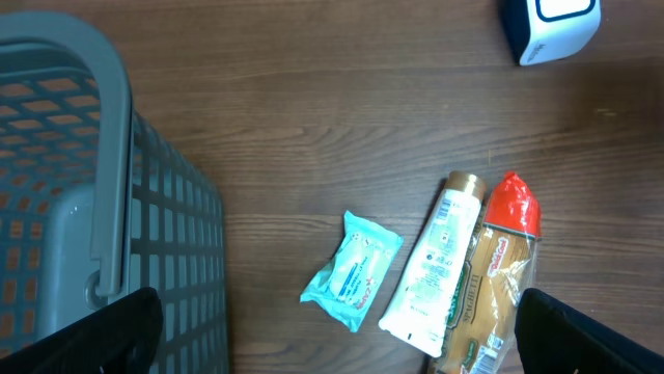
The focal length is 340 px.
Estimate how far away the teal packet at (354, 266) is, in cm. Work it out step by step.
True size ~ 12.2 cm
Edge pixels: (329, 313), (377, 224)
Apparent size = sqrt((377 - 329)**2 + (313 - 224)**2) = 101 px
Depth = focal length * true size / apparent size = 340 * 12.2 / 101 = 41.1 cm
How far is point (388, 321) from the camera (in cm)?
40.4
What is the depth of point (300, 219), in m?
0.450
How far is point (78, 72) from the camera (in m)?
0.228
